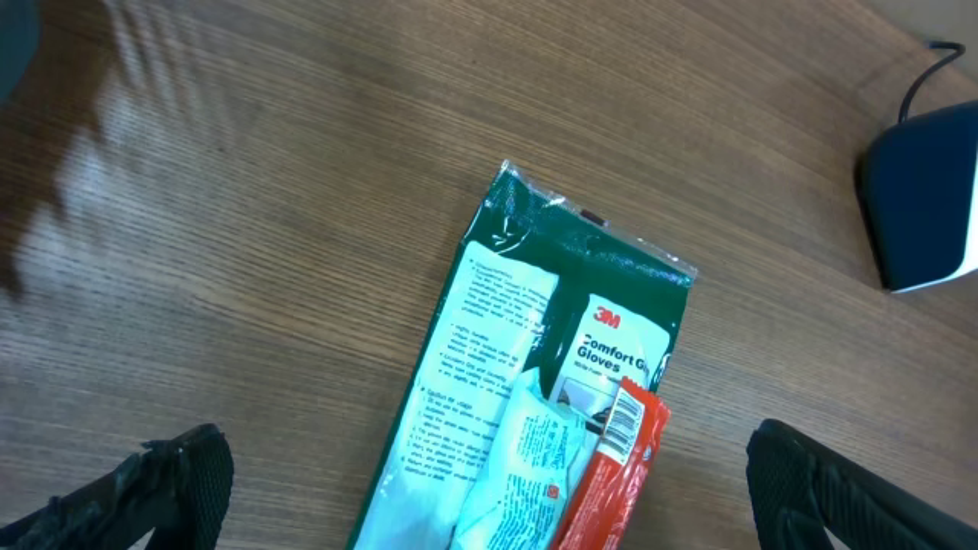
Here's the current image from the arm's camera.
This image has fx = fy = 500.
Which direction, left or right, aligns the end effector with the packet at pixel (596, 520)?
Answer:
right
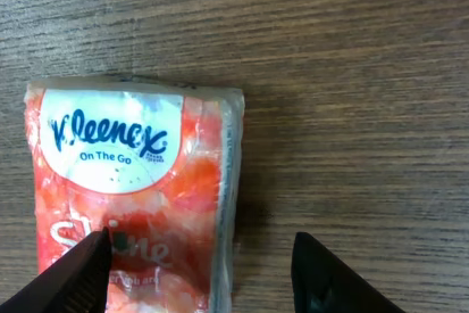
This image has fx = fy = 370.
Which direction, left or right, aligns the end effector with the packet?
Answer:
left
